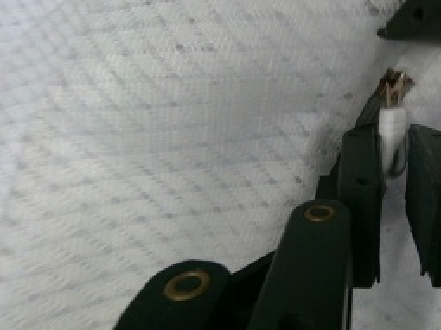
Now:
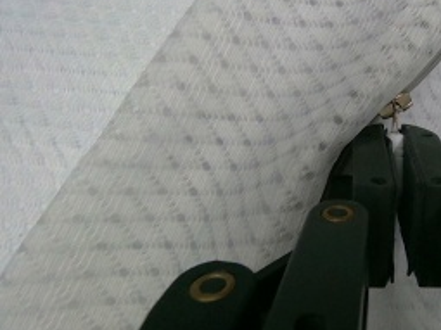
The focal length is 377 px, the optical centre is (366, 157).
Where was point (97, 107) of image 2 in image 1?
out of view
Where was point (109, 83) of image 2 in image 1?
out of view
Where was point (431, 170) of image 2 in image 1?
on the gripper
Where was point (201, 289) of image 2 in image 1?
on the gripper
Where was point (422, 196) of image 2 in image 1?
on the gripper
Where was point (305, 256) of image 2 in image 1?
on the gripper
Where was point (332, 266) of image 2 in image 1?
on the gripper
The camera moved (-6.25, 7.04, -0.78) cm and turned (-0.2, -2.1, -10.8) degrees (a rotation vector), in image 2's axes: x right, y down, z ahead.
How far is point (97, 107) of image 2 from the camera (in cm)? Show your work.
Same point in image 1: out of view, so can't triangulate
Depth ≈ 13.0 cm
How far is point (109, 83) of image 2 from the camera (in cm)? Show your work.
Same point in image 1: out of view, so can't triangulate
Depth ≈ 13.2 cm
